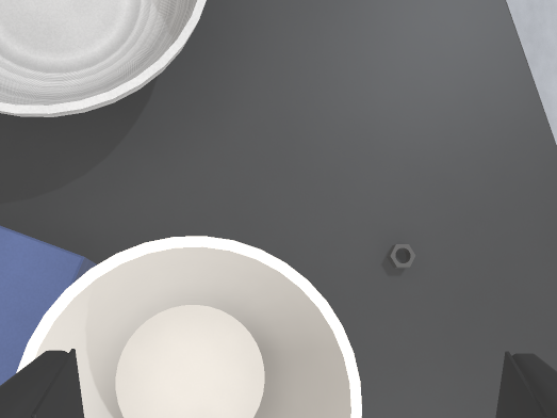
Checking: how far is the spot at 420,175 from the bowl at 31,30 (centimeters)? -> I get 17.2 centimeters.
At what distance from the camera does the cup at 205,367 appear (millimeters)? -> Around 241 millimeters.
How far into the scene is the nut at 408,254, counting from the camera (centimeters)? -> Depth: 26.2 centimeters.
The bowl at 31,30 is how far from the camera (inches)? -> Its depth is about 10.0 inches.
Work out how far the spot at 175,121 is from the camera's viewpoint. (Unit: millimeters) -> Around 261 millimeters.
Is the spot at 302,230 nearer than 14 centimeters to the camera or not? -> No.
